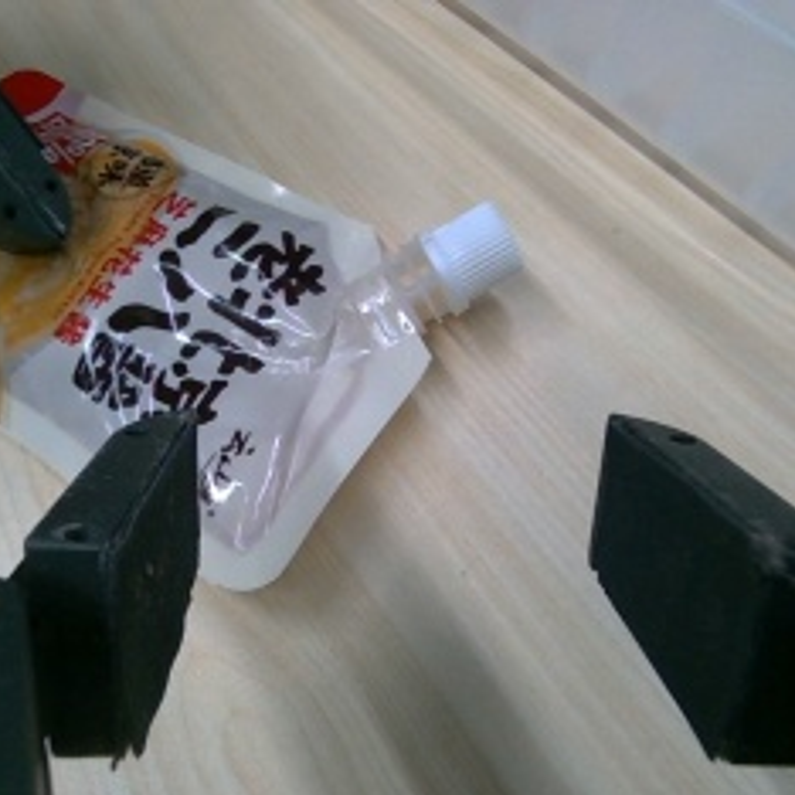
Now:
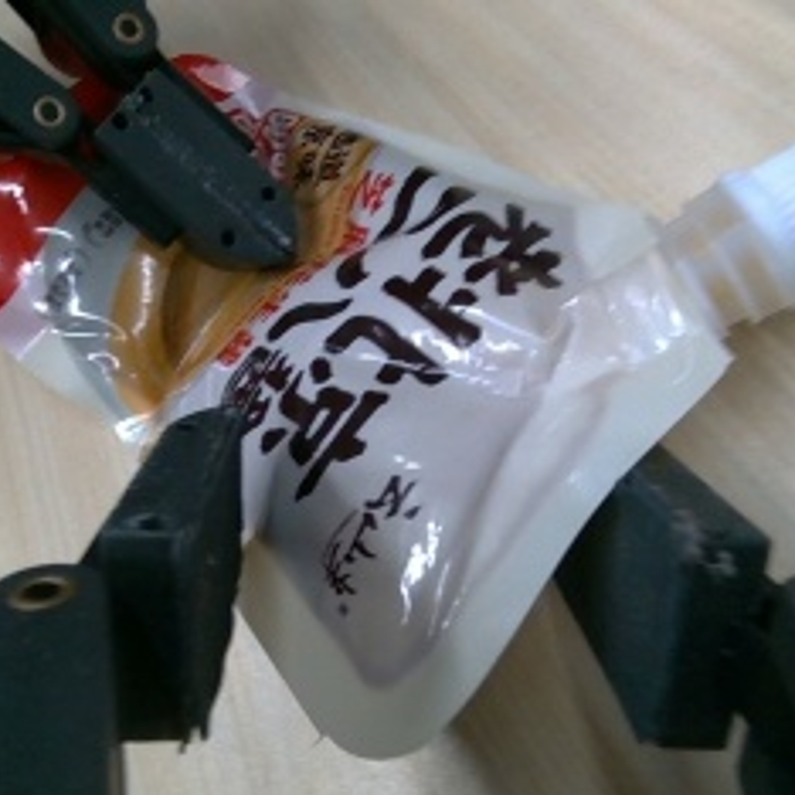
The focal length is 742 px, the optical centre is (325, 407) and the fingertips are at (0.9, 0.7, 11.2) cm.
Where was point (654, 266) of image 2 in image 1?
[383, 287]
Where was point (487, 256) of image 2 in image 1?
[276, 277]
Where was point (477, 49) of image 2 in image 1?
[269, 109]
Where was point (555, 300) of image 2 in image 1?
[322, 305]
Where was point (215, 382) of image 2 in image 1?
[60, 356]
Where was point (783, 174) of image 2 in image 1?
[448, 238]
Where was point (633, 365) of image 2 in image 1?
[376, 355]
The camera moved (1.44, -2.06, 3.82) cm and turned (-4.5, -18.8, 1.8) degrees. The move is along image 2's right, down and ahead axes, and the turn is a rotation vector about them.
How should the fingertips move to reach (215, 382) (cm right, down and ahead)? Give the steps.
In image 1: (60, 356)
Lens distortion: small
With the camera's turn undone = (60, 356) rotated by (4.5, 18.8, -1.8) degrees = (311, 305)
Parallax in x = 311 - 215 = 96 px
Pixels from centre = 311 - 325 = -14 px
Depth = (focal length * move right - pixels from centre * move ahead) / parallax = (742 * 1.44 - (-14) * 3.82) / 96 = (1068.48 - (-53.48)) / 96 = 1121.96 / 96 = 11.7 cm
Right of the camera = (x - centre x) * depth / focal length = (215 - 325) * 11.7 / 742 = -1.7 cm
Down from the camera = (y - centre y) * depth / focal length = (382 - 407) * 11.7 / 742 = -0.4 cm
From the fingertips = (right, down, depth) - fingertips = (-1.7, -0.4, 11.7) - (0.9, 0.7, 11.2) = (-2.6, -1.1, 0.5) cm
Between the fingers? maybe
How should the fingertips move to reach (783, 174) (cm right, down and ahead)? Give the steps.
In image 1: (448, 238)
Lens distortion: too large to triangulate
Depth by eye ~ 9.6 cm
Right of the camera = (x - centre x) * depth / focal length = (783 - 325) * 9.6 / 742 = 5.9 cm
Down from the camera = (y - centre y) * depth / focal length = (174 - 407) * 9.6 / 742 = -3.0 cm
From the fingertips = (right, down, depth) - fingertips = (5.9, -3.0, 9.6) - (0.9, 0.7, 11.2) = (5.0, -3.7, -1.6) cm
Between the fingers? no
